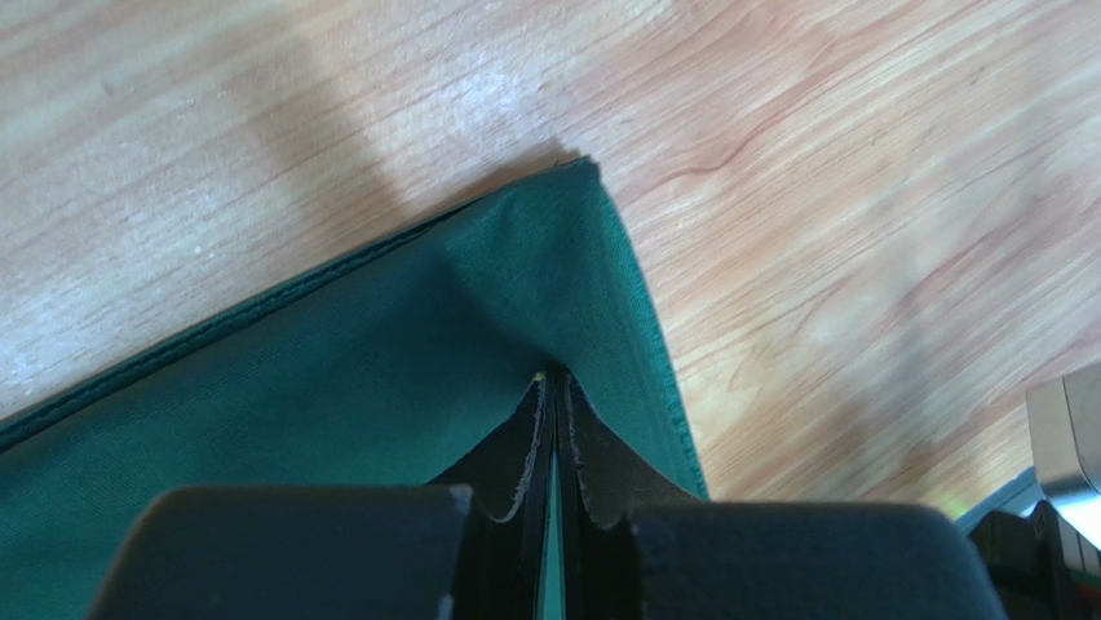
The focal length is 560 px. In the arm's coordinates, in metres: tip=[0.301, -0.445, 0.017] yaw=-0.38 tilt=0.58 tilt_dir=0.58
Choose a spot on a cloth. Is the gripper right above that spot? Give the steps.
Cloth: at (337, 386)
Where the gripper would land: (546, 372)
Error right in the image ≈ -0.053 m
Error up in the image ≈ 0.007 m (as if seen from straight overhead; perspective puts the point's pixel below the landing spot)
Image right, in the arm's axes = (cos(yaw), sin(yaw)) = (cos(-0.38), sin(-0.38)) = (0.929, -0.371)
Image up, in the arm's axes = (-sin(yaw), cos(yaw)) = (0.371, 0.929)
Move = error right * image right + error up * image up = -0.053 * (0.929, -0.371) + 0.007 * (0.371, 0.929) = (-0.047, 0.026) m
Goal = tip + move = (0.301, -0.445) + (-0.047, 0.026) = (0.254, -0.419) m
Length of the move = sqrt((-0.047)^2 + 0.026^2) = 0.054 m
Lined up (within 0.02 m)? 0.054 >= 0.02, so no
